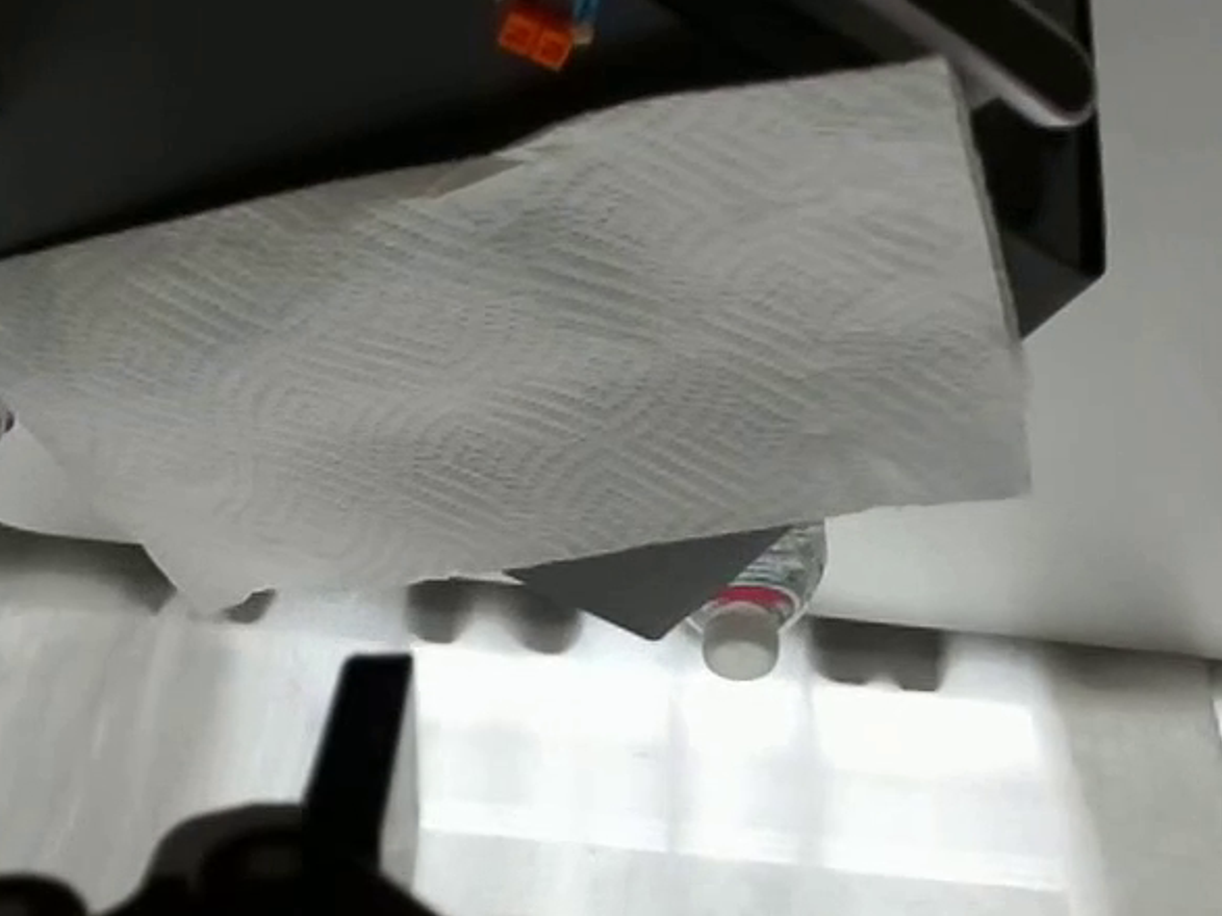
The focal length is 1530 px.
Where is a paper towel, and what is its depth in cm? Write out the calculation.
Location: (631, 334)
Edge pixels: (20, 415), (1003, 272)
Size in the image = √((1003 − 20)² + (415 − 272)²) = 993 px
Real size ≈ 28.0 cm
Depth = focal length × real size / size in the image = 1530 × 28.0 / 993 = 43.1 cm
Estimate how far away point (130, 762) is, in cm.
77.1
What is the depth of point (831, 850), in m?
0.771
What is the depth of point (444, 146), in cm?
38.1
